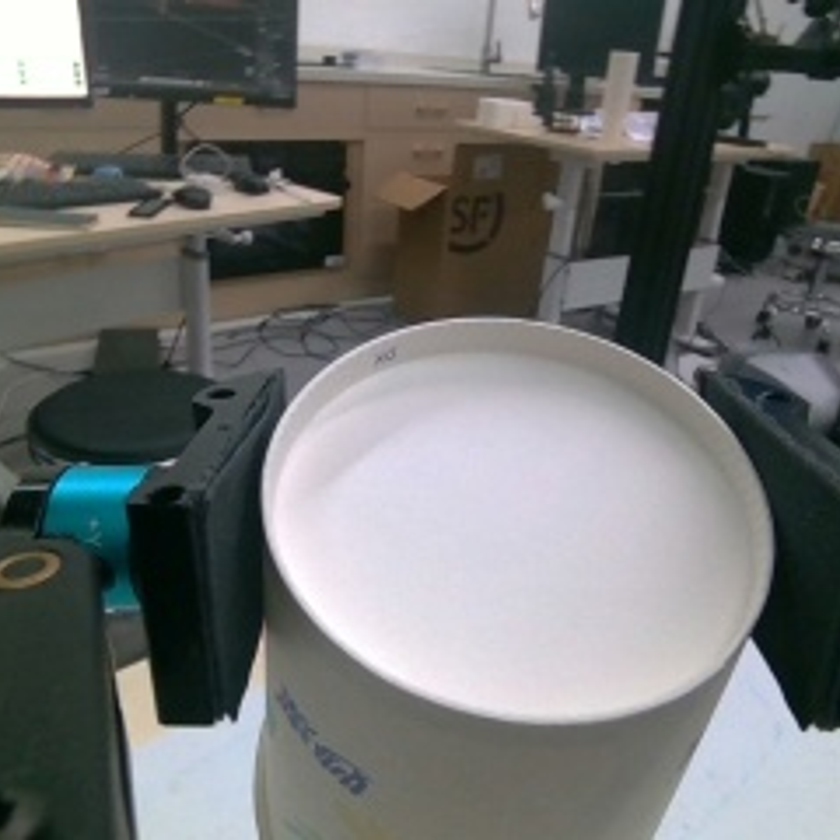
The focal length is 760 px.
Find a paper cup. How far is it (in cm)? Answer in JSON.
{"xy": [519, 512], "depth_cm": 8.6}
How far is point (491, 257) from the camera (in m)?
2.696
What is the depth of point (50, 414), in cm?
111.2
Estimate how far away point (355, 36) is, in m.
2.926
